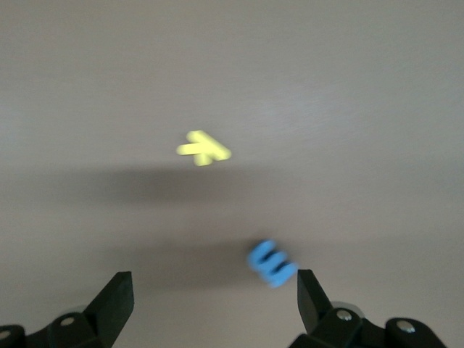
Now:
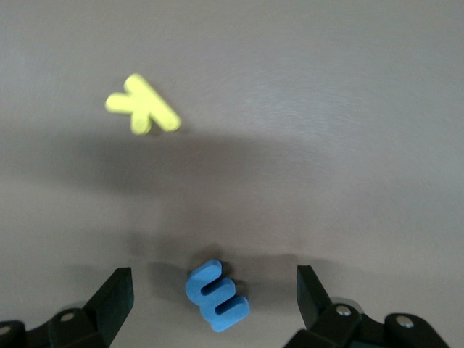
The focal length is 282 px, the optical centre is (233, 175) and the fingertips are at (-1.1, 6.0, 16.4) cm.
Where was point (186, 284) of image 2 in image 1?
[248, 258]
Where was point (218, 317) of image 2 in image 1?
[273, 278]
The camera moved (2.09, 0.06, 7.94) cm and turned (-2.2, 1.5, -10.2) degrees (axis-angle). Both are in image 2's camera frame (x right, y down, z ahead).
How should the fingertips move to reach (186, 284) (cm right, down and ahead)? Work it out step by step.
Match in image 1: (248, 258)
Lens distortion: small
Corrected for the turn = (248, 258) rotated by (2.2, -1.5, 10.2) degrees = (227, 247)
Parallax in x = 227 − 186 = 41 px
Pixels from centre = 227 − 233 = -6 px
Depth = (focal length × move right − pixels from centre × move ahead) ÷ parallax = (282 × 2.09 − (-6) × 7.94) ÷ 41 = (589.38 − (-47.64)) ÷ 41 = 637.02 ÷ 41 = 15.5 cm
Right of the camera = (x − centre x) × depth ÷ focal length = (186 − 233) × 15.5 ÷ 282 = -2.6 cm
Down from the camera = (y − centre y) × depth ÷ focal length = (284 − 175) × 15.5 ÷ 282 = 6.0 cm
Offset = (right, down, depth) − fingertips = (-2.6, 6.0, 15.5) − (-1.1, 6.0, 16.4) = (-1.5, 0.0, -0.9) cm
Would closing now pinch that exact spot? yes
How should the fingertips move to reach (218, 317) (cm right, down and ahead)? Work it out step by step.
Match in image 1: (273, 278)
Lens distortion: small
Corrected for the turn = (273, 278) rotated by (2.2, -1.5, 10.2) degrees = (247, 270)
Parallax in y = 270 − 317 = -47 px
Pixels from centre = 270 − 175 = 95 px
Depth = (focal length × move down − pixels from centre × move ahead) ÷ parallax = (282 × 0.06 − 95 × 7.94) ÷ (-47) = (16.92 − 754.3) ÷ (-47) = -737.38 ÷ (-47) = 15.7 cm
Right of the camera = (x − centre x) × depth ÷ focal length = (218 − 233) × 15.7 ÷ 282 = -0.8 cm
Down from the camera = (y − centre y) × depth ÷ focal length = (317 − 175) × 15.7 ÷ 282 = 7.9 cm
Offset = (right, down, depth) − fingertips = (-0.8, 7.9, 15.7) − (-1.1, 6.0, 16.4) = (0.3, 1.9, -0.7) cm
Would closing now pinch that exact spot? no
